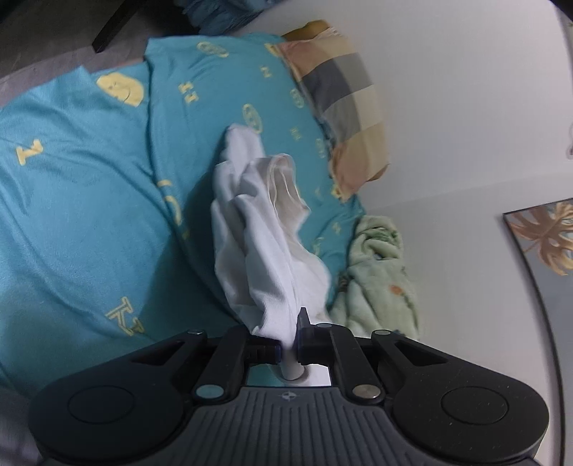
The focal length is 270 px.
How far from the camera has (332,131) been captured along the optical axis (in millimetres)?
995

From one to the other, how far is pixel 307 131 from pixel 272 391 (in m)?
0.889

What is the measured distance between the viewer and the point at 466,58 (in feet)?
2.738

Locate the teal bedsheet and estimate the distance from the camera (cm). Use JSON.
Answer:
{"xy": [72, 215], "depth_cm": 19.2}

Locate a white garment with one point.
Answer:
[258, 229]

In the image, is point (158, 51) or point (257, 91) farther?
point (257, 91)

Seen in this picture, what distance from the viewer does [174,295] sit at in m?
0.294

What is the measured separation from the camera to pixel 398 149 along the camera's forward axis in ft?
4.256

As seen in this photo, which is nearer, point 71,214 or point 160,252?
point 71,214

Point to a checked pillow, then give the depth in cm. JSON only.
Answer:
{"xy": [343, 104], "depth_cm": 95.6}

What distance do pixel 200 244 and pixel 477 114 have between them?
4.845 ft

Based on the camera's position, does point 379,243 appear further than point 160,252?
Yes

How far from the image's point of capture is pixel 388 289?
0.725 meters

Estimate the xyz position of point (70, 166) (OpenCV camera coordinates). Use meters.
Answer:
(-0.222, -0.084, 0.191)

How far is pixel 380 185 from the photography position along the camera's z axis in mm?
1476

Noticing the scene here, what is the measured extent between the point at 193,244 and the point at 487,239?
4.287 feet

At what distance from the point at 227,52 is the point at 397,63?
925 millimetres

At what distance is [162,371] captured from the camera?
65 millimetres

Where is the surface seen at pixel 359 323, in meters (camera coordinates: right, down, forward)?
(0.167, 0.176, 0.615)

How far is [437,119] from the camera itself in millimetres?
1121
